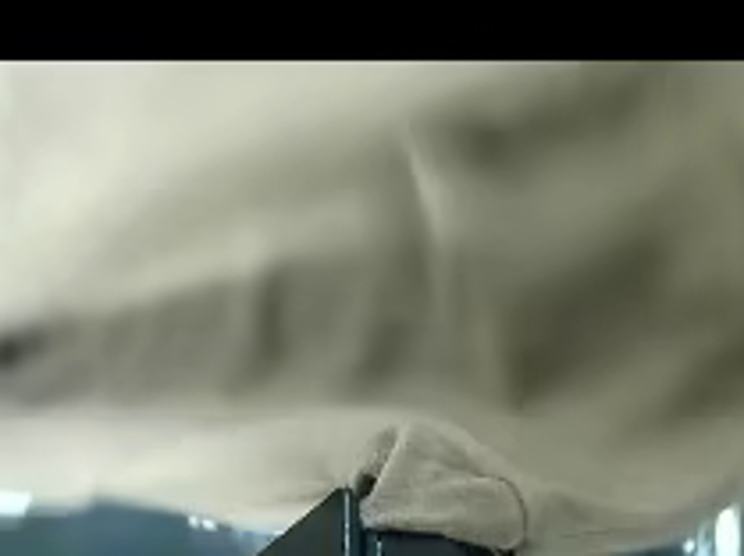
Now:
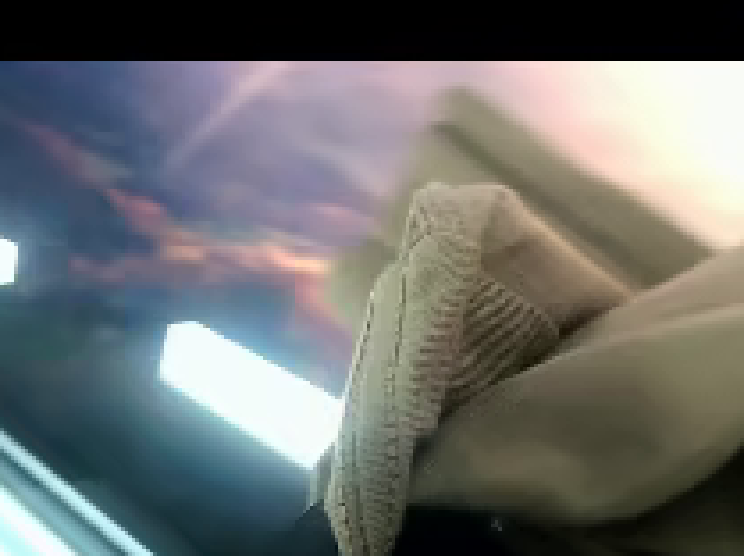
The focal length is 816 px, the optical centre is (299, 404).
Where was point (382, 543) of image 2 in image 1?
moved
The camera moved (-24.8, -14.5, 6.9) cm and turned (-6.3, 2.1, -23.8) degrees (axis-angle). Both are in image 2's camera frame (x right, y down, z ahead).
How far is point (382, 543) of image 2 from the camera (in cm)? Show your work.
In image 1: it moved, so can't triangulate
Depth by eye ~ 12.9 cm
